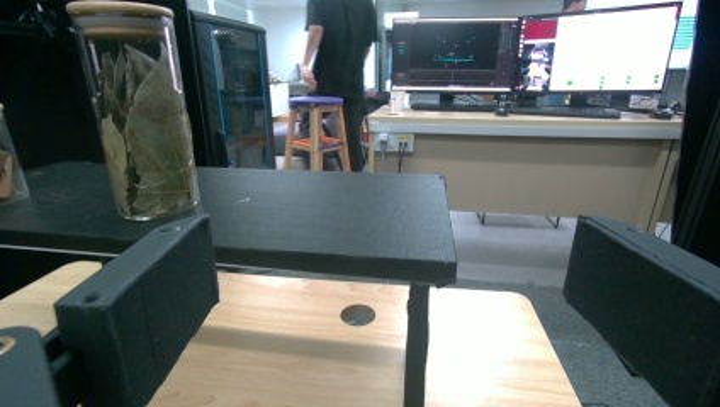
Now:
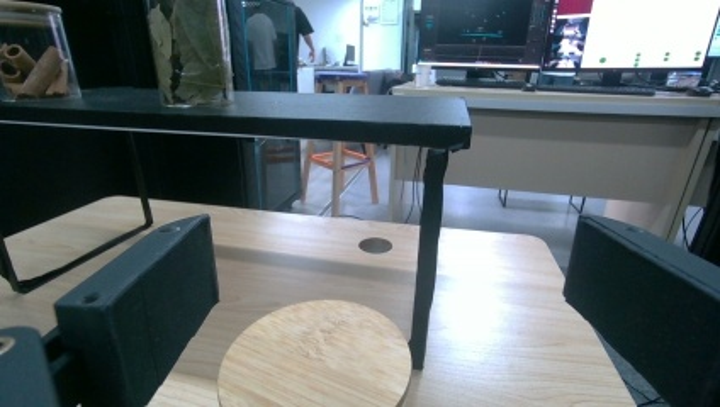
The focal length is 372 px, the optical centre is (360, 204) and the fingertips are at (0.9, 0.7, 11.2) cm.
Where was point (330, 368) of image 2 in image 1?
out of view
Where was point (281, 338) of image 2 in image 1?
out of view
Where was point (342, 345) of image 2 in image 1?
out of view
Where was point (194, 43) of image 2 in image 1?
[151, 152]
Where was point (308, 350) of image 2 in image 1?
out of view
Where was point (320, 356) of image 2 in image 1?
out of view
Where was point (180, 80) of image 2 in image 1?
[138, 192]
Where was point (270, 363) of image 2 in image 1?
out of view
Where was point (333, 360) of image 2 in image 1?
out of view
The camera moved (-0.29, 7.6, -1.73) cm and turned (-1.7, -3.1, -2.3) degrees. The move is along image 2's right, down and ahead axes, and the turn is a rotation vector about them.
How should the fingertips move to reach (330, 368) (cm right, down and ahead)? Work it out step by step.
Same point in image 1: out of view, so can't triangulate
Depth ~ 11.8 cm
Right of the camera = (x - centre x) * depth / focal length = (330 - 360) * 11.8 / 372 = -1.0 cm
Down from the camera = (y - centre y) * depth / focal length = (368 - 204) * 11.8 / 372 = 5.2 cm
Offset = (right, down, depth) - fingertips = (-1.0, 5.2, 11.8) - (0.9, 0.7, 11.2) = (-1.9, 4.5, 0.6) cm
Between the fingers? no
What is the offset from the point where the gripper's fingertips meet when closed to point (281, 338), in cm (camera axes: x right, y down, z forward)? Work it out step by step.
Same point in image 1: out of view, so can't triangulate
Depth ~ 13.2 cm
Right of the camera = (x - centre x) * depth / focal length = (281 - 360) * 13.2 / 372 = -2.8 cm
Down from the camera = (y - centre y) * depth / focal length = (338 - 204) * 13.2 / 372 = 4.8 cm
Offset = (right, down, depth) - fingertips = (-2.8, 4.8, 13.2) - (0.9, 0.7, 11.2) = (-3.7, 4.1, 2.0) cm
Between the fingers? no
